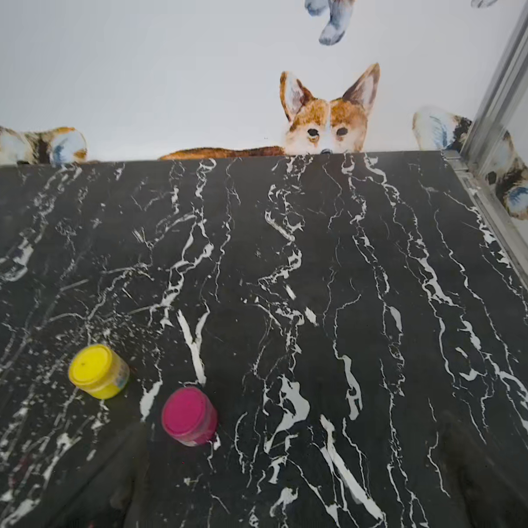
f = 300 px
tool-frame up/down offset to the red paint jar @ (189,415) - Down by 9.7 cm
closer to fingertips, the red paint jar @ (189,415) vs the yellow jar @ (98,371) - The red paint jar
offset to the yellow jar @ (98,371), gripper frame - Left by 15.9 cm; down by 8.7 cm; forward by 11.3 cm
